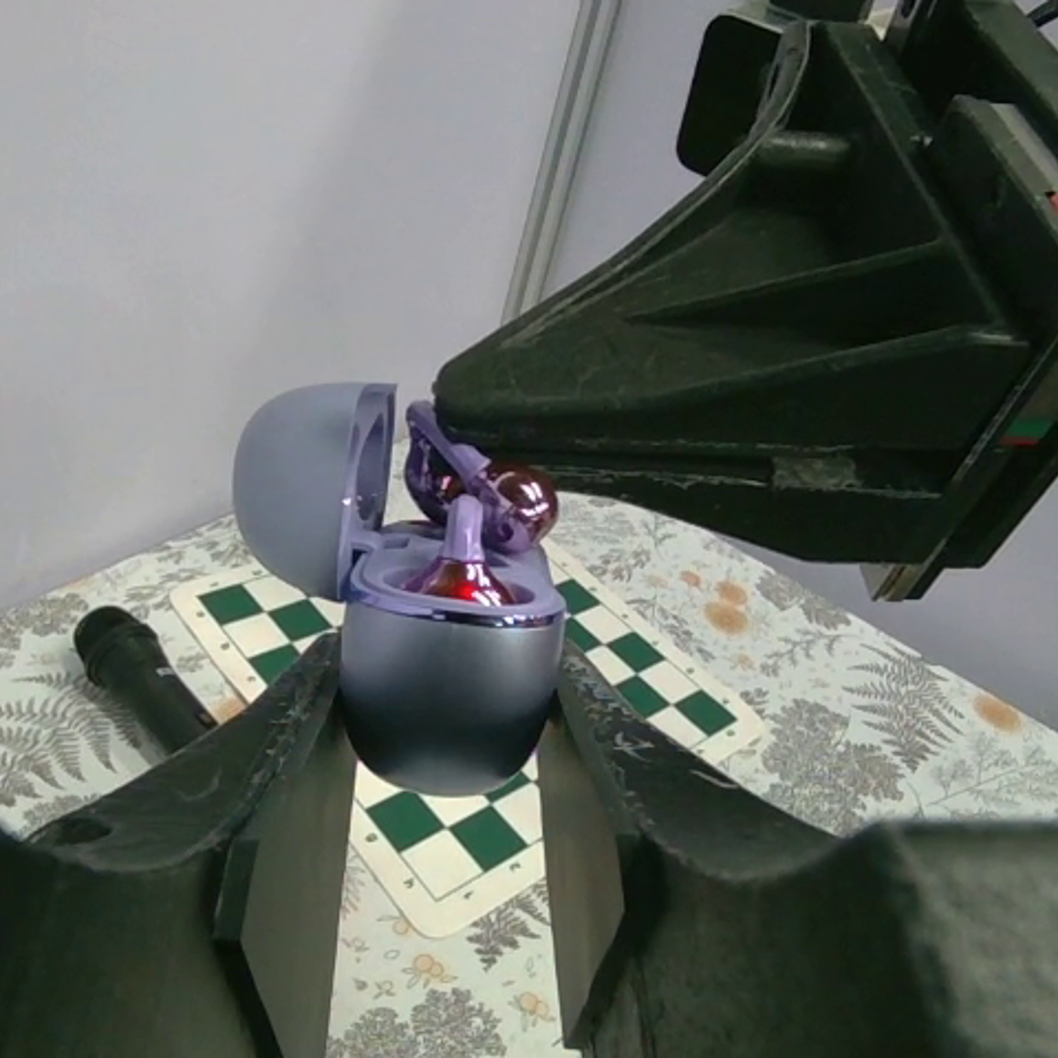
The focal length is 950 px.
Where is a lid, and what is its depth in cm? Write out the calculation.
Position in the image: (314, 450)
Edge pixels: (298, 587), (321, 385)
Apparent span = sqrt((321 - 298)^2 + (587 - 385)^2) = 203 px
Physical span: about 2.4 cm
Depth = focal length * physical span / apparent span = 950 * 2.4 / 203 = 11.2 cm
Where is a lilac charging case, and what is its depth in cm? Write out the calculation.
Position in the image: (450, 662)
Edge pixels: (309, 386), (514, 774)
Apparent span = sqrt((514 - 309)^2 + (774 - 386)^2) = 439 px
Physical span: about 5.3 cm
Depth = focal length * physical span / apparent span = 950 * 5.3 / 439 = 11.5 cm
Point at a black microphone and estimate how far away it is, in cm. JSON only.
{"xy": [120, 649], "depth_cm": 60.0}
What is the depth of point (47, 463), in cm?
63.4
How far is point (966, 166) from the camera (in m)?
0.143
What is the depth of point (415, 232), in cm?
81.7
